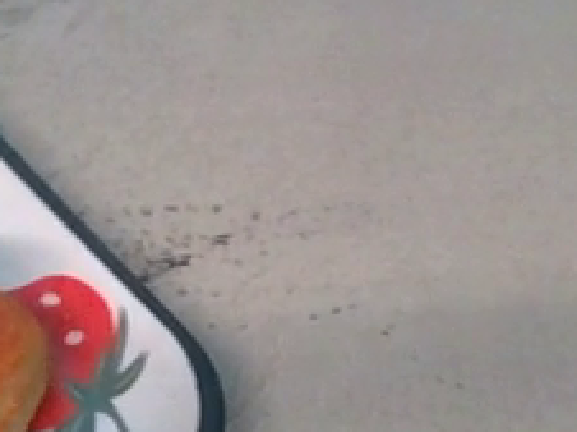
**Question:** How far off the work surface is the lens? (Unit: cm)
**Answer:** The camera is at 20 centimetres.

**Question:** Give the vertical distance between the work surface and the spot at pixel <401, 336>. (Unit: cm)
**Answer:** It's 0 centimetres up.

